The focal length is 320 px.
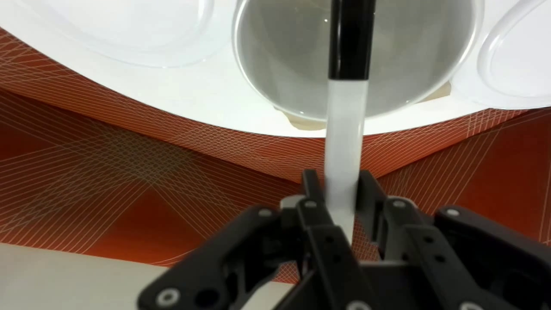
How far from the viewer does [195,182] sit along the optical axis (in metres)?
0.953

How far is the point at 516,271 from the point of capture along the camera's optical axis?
0.321 ft

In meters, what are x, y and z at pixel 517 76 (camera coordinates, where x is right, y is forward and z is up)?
(0.213, 0.281, 0.071)

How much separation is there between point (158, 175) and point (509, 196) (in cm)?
90.7

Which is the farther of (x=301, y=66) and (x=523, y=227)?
(x=523, y=227)

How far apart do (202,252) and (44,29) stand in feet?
0.913

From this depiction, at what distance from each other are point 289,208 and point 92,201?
0.825 m

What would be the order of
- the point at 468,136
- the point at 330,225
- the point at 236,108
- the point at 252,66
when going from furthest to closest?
the point at 468,136, the point at 236,108, the point at 252,66, the point at 330,225

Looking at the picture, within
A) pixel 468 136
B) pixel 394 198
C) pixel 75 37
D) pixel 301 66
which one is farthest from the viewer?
pixel 468 136

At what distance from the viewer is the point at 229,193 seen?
1002 mm

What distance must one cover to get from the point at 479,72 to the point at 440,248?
248 mm

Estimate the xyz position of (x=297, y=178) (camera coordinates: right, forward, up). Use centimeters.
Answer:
(6.7, 111.5, -7.6)

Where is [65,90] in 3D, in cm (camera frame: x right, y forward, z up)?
(-50.4, 74.9, 15.7)

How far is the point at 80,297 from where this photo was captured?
83.4cm

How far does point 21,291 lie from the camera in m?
0.774

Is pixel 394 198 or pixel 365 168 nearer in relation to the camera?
pixel 394 198

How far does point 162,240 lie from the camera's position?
866mm

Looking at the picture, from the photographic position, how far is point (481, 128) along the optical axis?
2.679 ft

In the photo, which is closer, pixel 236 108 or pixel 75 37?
pixel 75 37

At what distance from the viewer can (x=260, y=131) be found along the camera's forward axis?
1.252 feet

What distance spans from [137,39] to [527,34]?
31.1 centimetres

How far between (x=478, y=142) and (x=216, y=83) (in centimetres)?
79.3

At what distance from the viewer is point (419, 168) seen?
0.967 meters
